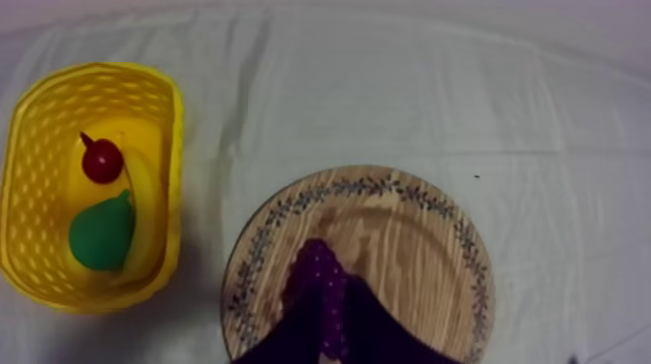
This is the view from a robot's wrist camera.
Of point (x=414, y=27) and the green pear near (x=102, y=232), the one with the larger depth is point (x=414, y=27).
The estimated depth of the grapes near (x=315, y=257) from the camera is 417mm.
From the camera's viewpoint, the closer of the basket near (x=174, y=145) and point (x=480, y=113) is the basket near (x=174, y=145).
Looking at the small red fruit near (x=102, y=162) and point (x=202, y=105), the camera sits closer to the small red fruit near (x=102, y=162).
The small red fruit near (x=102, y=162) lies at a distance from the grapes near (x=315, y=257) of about 271mm.
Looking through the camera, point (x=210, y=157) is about 431mm away.
